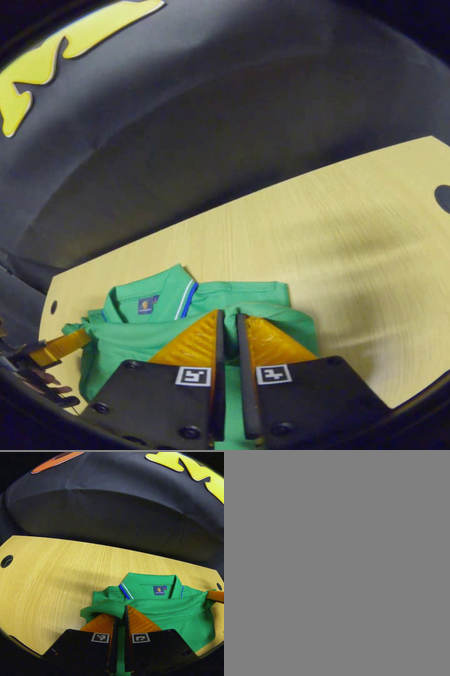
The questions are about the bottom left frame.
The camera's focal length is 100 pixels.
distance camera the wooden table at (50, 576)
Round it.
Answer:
18cm
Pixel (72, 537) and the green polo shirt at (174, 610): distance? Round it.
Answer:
34cm
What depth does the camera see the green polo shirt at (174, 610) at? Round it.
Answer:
15cm
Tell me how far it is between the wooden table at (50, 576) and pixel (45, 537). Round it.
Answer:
19cm
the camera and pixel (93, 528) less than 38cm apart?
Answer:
yes
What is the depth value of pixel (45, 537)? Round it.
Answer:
27cm
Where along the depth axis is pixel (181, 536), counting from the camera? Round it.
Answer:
24cm
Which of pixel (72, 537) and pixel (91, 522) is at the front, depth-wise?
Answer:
pixel (91, 522)
